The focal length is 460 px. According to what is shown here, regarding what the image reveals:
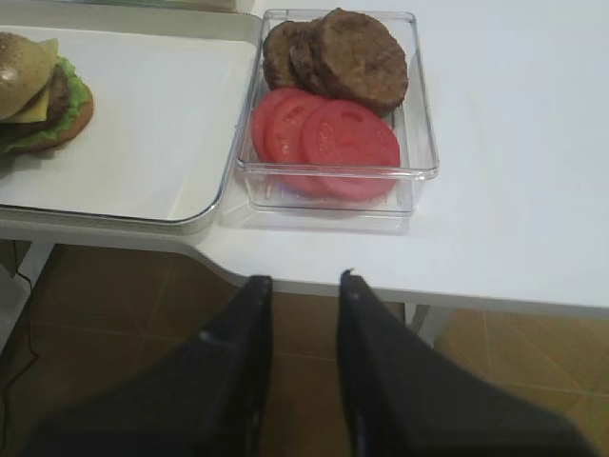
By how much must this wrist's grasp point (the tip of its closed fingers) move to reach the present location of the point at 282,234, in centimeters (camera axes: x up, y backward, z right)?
(1.9, -20.6, -1.7)

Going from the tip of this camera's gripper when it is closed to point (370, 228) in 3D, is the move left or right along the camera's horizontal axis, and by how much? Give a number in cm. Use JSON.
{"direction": "right", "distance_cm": 4.5}

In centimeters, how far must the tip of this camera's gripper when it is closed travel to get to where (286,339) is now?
101.1

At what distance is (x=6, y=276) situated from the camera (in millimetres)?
1079

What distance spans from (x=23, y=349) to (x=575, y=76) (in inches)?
46.90

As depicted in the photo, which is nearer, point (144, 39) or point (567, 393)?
point (144, 39)

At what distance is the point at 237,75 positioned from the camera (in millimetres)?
423

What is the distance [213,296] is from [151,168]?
83.5 cm

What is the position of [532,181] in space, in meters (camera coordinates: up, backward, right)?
(0.025, -0.357, 0.172)

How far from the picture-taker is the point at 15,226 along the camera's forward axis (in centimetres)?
32.1

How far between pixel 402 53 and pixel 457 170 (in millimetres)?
105

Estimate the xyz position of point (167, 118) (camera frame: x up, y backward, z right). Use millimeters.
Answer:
(80, -391, -117)

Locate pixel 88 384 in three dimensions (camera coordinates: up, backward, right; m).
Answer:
(-0.373, -1.029, -0.479)

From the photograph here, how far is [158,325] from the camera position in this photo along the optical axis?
3.653 feet

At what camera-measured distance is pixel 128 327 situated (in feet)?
3.648

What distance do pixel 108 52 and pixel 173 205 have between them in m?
0.201

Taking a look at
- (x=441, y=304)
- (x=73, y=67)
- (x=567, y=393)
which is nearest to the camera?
(x=441, y=304)

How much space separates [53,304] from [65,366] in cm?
16.7

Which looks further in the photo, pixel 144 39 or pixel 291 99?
pixel 144 39

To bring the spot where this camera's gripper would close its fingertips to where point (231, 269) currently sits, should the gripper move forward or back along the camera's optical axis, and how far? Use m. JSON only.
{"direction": "forward", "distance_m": 0.188}

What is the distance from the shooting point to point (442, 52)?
1.481 ft

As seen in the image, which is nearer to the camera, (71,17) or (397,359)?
(397,359)

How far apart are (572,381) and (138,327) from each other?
100.9 cm

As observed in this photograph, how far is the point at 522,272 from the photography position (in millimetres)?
311

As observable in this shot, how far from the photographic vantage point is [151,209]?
336 millimetres

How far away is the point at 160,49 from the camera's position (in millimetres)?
445

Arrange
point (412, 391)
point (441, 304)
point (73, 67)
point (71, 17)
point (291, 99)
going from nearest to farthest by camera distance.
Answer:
point (412, 391) < point (441, 304) < point (291, 99) < point (73, 67) < point (71, 17)
